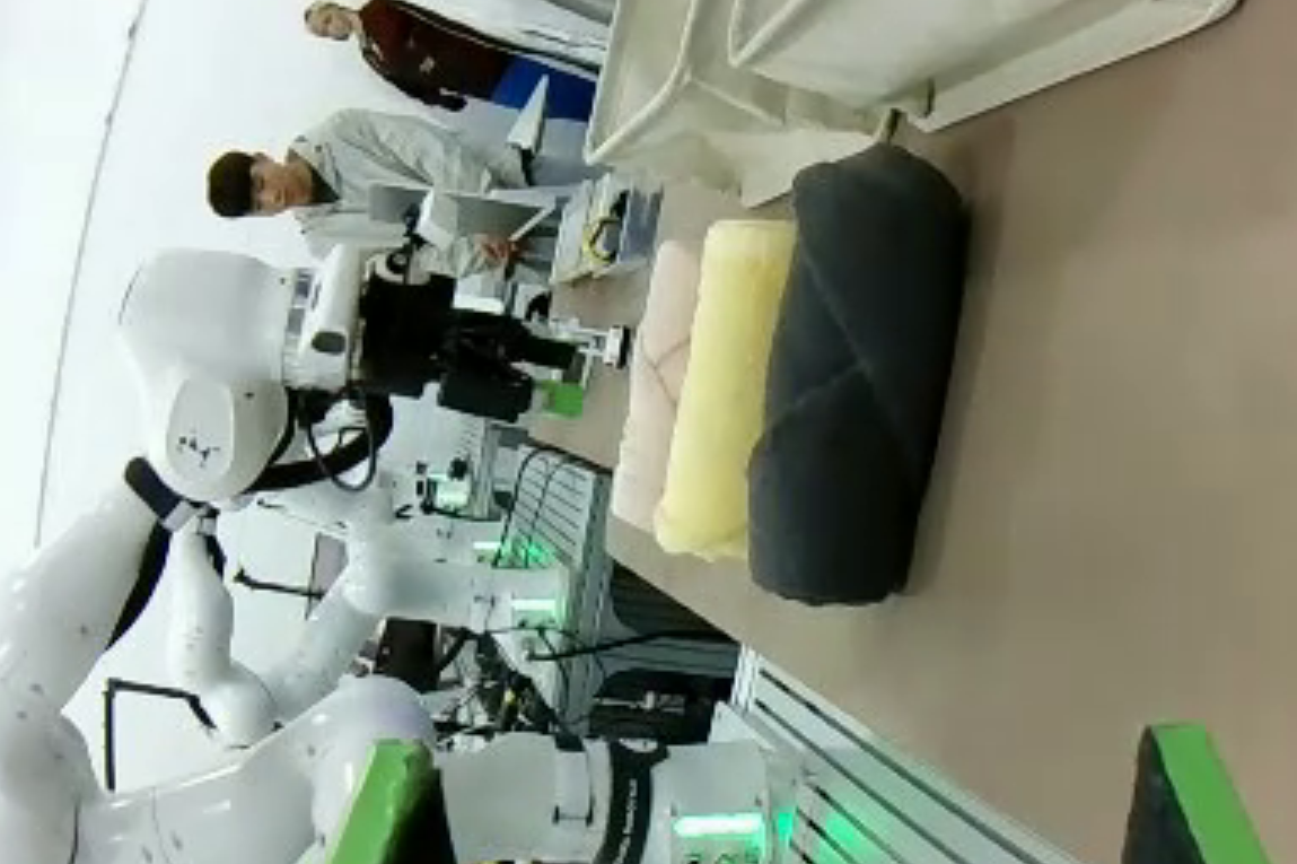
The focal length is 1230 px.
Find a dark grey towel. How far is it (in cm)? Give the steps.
Position in the image: (861, 350)
Edge pixels: (821, 601), (893, 149)
Span in the image = sqrt((893 - 821)^2 + (601 - 149)^2) = 458 px
Physical span: about 21.5 cm
Distance from the camera = focal length * physical span / span in the image = 1230 * 21.5 / 458 = 57.7 cm
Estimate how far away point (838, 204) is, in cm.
57.0
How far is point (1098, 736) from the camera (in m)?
0.437
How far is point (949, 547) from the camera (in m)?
0.564
